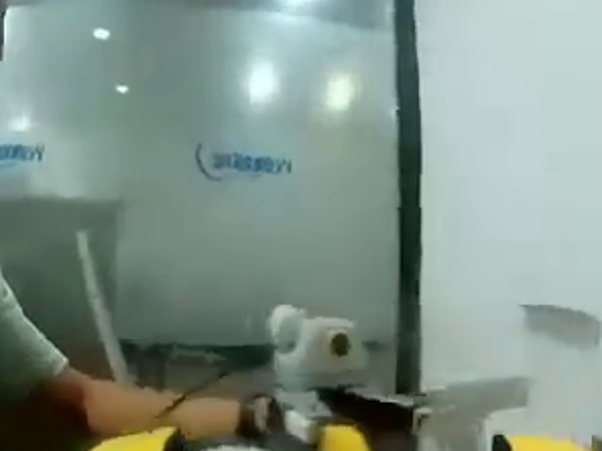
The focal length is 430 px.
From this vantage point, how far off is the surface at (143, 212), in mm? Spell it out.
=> nine hundred eighty-two millimetres
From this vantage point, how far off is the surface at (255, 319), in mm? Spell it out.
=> one thousand twenty-one millimetres
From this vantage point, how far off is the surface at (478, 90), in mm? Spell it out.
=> eight hundred forty-nine millimetres
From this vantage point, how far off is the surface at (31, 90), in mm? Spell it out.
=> nine hundred twenty-six millimetres
